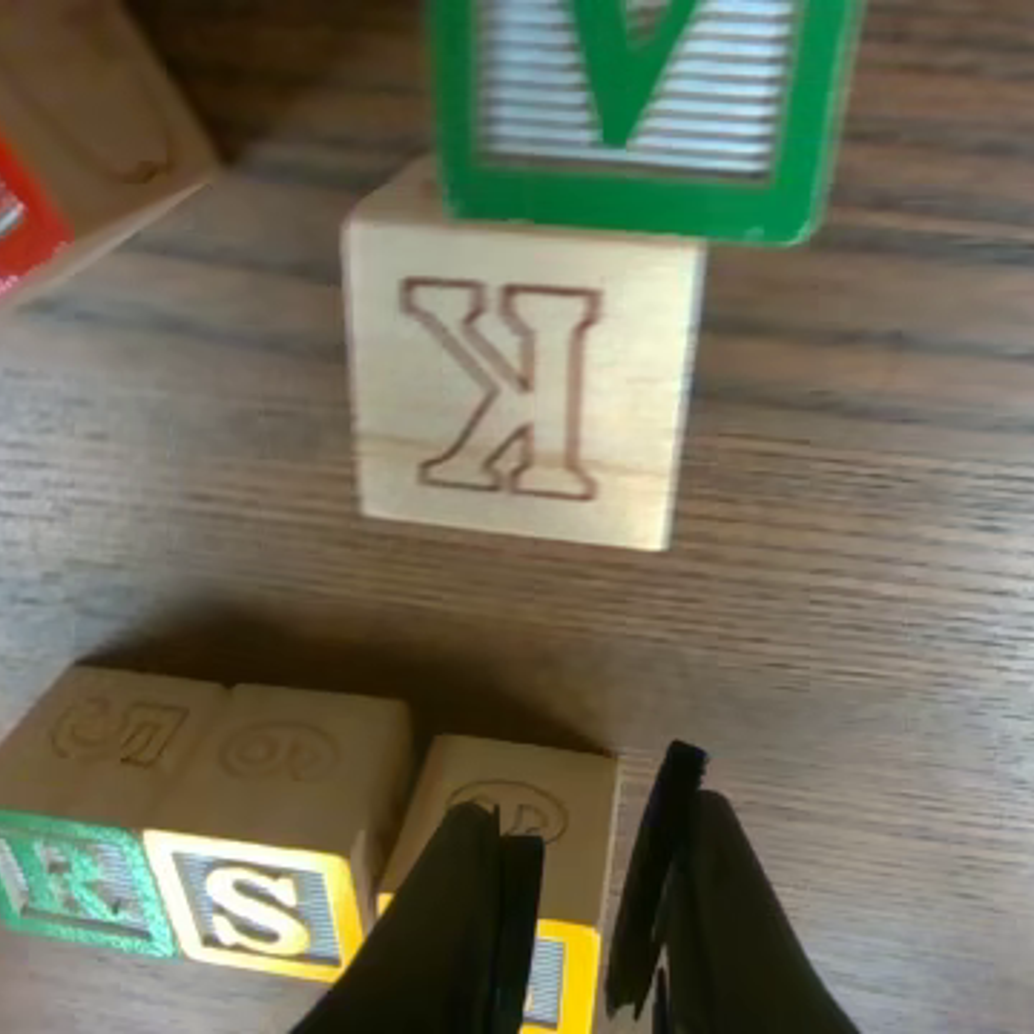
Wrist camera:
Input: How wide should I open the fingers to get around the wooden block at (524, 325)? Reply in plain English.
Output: The wooden block at (524, 325) has a width of 3.0 centimetres.
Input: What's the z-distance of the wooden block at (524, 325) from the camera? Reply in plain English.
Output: Measured from the camera, the wooden block at (524, 325) is 8.1 centimetres away.
